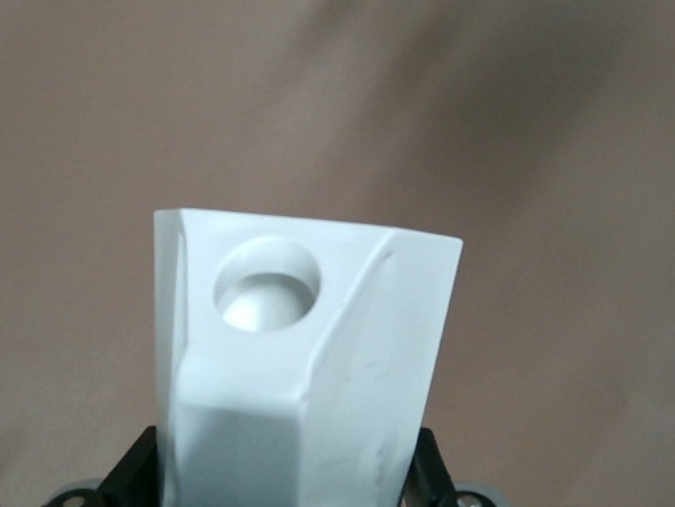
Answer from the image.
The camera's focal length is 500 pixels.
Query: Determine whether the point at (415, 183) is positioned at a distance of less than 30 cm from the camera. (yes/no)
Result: no
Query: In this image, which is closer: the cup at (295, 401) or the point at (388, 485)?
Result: cup at (295, 401)
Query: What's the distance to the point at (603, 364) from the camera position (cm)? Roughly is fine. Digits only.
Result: 56
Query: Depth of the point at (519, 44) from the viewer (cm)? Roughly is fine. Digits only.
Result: 55
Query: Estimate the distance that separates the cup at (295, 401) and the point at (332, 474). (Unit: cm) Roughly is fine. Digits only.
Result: 4
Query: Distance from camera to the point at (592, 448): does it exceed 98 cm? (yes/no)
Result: no
